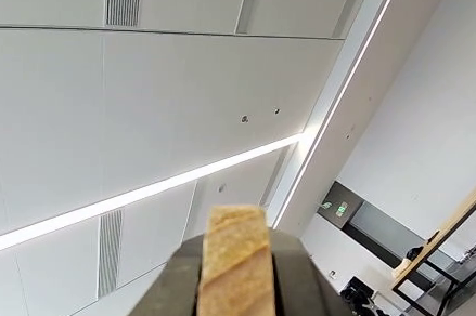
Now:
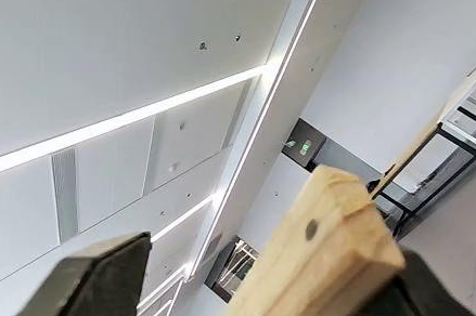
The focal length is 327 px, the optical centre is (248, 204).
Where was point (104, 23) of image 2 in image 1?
[160, 102]
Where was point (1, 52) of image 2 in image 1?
[70, 128]
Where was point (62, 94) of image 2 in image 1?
[117, 163]
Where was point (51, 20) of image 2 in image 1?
[115, 101]
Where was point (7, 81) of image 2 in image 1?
[71, 152]
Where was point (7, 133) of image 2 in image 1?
[64, 197]
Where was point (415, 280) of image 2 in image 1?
on the gripper
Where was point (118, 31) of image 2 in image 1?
[171, 109]
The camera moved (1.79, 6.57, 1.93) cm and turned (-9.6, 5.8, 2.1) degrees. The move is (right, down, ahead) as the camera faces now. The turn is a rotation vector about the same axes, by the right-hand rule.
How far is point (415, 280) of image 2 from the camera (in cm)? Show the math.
Same point in image 1: it moves with the camera, so can't triangulate
Depth: about 6.6 cm
